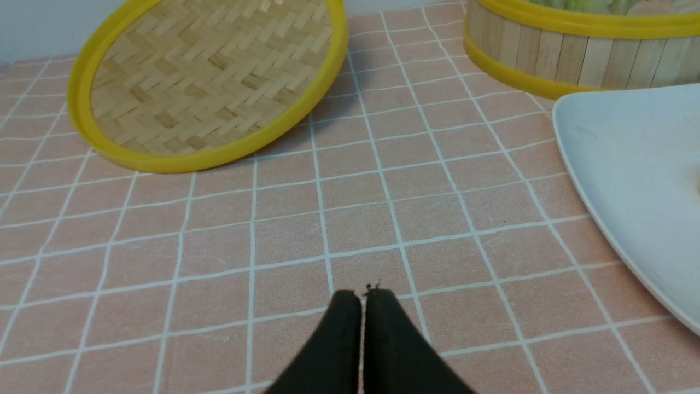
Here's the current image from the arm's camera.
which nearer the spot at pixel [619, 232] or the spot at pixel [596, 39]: The spot at pixel [619, 232]
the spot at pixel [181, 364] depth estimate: 26 centimetres
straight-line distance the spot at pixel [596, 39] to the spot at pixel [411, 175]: 18 centimetres
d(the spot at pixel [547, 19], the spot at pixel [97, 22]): 47 centimetres
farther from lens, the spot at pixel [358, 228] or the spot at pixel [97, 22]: The spot at pixel [97, 22]
